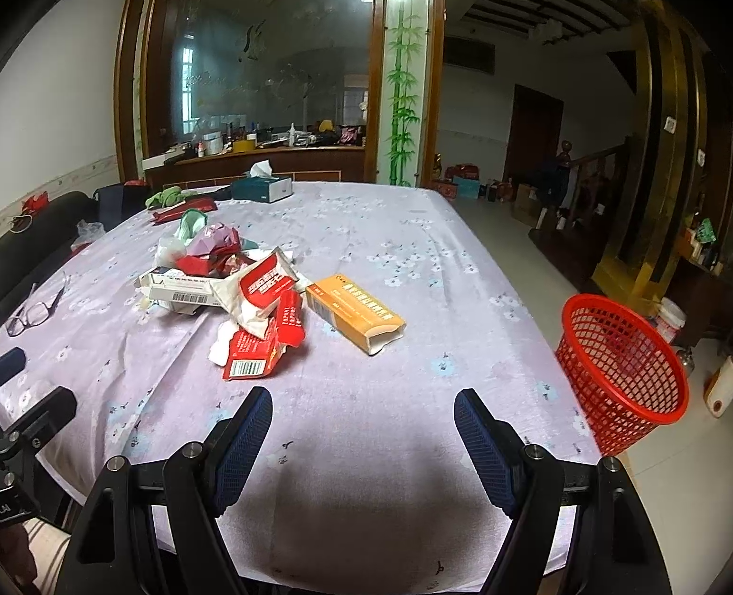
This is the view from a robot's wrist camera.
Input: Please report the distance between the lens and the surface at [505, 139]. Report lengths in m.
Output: 3.86 m
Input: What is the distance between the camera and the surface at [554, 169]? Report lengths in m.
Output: 2.35 m
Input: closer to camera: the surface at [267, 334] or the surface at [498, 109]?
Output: the surface at [267, 334]
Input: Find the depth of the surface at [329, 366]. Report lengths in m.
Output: 0.23 m
